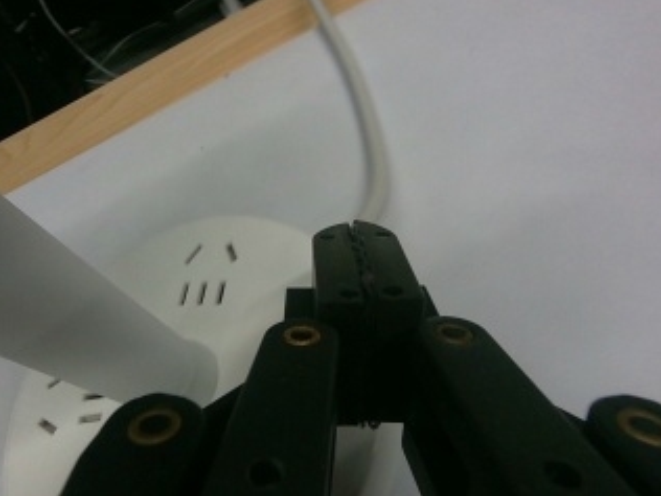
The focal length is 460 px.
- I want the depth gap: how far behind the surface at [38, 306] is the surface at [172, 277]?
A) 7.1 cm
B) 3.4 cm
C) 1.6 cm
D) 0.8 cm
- A
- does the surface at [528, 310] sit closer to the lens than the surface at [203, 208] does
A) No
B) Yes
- B
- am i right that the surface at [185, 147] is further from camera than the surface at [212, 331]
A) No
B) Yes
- B
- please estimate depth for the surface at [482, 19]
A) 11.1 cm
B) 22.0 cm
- B
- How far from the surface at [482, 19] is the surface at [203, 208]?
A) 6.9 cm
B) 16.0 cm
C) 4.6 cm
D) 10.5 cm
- B
